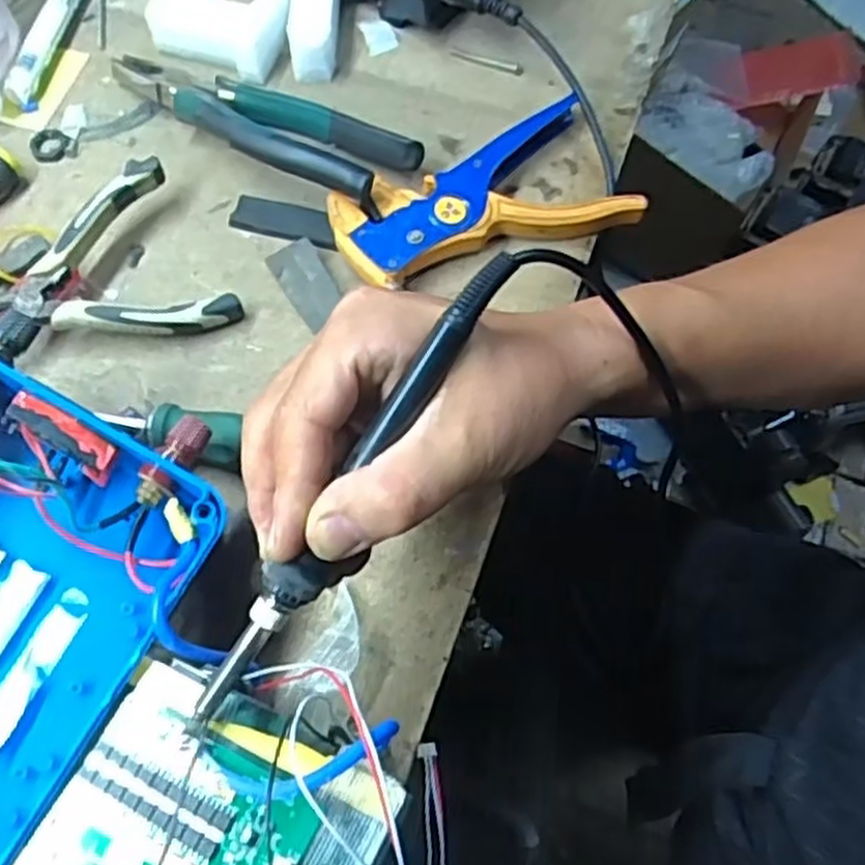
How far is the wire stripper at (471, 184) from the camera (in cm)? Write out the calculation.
Opposite edges: (359, 277), (643, 196)
Actual span: about 16.5 cm
Span in pixels = sqrt((643 - 359)^2 + (277 - 196)^2) = 295 px
Focal length: about 790 px
Depth = focal length * actual span / span in pixels = 790 * 16.5 / 295 = 44.2 cm
